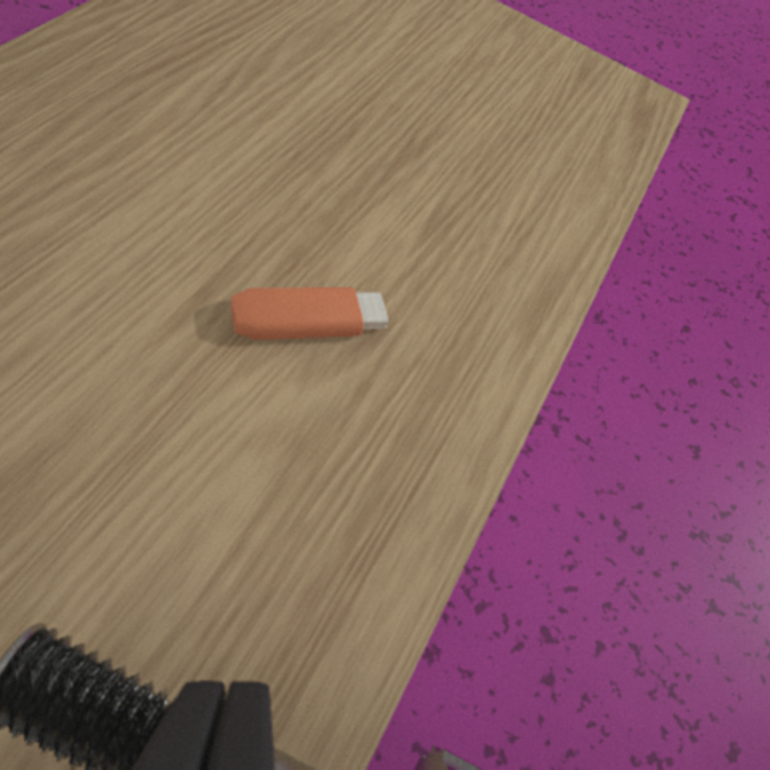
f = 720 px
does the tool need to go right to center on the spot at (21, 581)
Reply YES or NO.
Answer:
NO
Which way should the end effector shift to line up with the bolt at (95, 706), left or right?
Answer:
left
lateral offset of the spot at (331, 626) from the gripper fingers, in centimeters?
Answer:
right by 1.4 cm
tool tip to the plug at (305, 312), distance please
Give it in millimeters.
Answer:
131 mm
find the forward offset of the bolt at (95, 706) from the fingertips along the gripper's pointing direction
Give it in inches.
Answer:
0.3 in
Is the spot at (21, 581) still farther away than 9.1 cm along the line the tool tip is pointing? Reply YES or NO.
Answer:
NO
